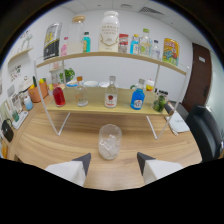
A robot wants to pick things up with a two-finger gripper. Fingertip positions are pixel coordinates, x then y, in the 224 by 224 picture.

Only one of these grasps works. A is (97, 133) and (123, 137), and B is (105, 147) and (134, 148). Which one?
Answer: A

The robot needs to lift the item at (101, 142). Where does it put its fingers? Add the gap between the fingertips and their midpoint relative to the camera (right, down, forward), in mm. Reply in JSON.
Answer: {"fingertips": [[96, 136], [124, 139]], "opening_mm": 83, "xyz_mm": [-5, 75, 248]}

